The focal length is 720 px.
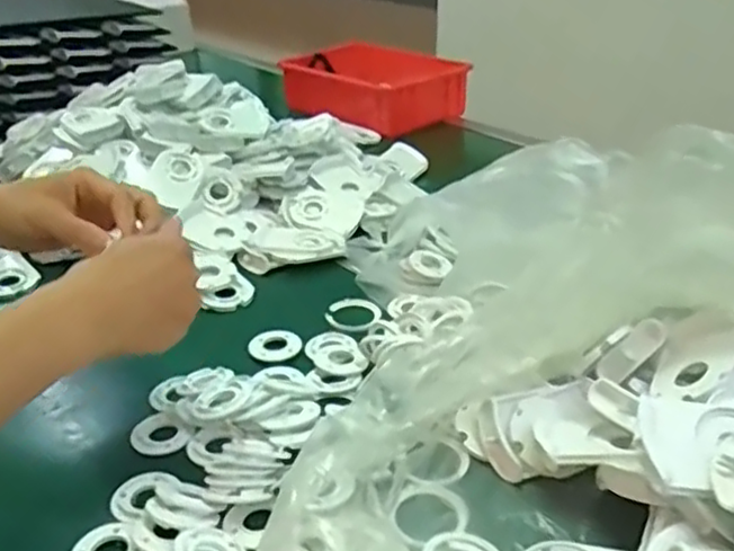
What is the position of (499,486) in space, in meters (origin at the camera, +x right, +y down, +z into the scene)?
(0.088, 0.141, 0.483)

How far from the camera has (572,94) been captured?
1807 millimetres

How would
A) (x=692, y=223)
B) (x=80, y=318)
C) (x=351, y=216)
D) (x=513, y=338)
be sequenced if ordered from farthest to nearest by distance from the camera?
(x=351, y=216)
(x=513, y=338)
(x=692, y=223)
(x=80, y=318)

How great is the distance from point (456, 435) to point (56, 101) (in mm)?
918

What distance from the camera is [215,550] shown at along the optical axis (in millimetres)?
423

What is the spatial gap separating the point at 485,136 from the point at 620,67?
63.6cm

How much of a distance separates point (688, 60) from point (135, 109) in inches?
51.82

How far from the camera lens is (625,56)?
1.733 metres

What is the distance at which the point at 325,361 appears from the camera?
0.606 metres

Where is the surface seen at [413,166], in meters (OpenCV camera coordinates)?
(0.065, -0.153, 1.013)

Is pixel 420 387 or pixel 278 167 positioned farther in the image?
pixel 278 167

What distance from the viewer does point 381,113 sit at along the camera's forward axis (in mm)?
1221

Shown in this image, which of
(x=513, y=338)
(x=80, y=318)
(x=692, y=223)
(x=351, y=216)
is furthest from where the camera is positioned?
(x=351, y=216)

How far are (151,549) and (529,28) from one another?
1.627 metres

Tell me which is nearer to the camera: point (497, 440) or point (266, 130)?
point (497, 440)

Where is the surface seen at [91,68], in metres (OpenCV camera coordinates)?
(-0.435, -0.327, 1.142)

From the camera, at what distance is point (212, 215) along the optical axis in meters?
0.811

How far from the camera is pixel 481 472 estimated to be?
19.38 inches

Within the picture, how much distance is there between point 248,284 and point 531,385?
326mm

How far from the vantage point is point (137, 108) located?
0.946 metres

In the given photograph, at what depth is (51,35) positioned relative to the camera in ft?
3.537

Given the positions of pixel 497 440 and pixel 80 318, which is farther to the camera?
pixel 497 440

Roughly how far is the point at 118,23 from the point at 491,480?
962 mm
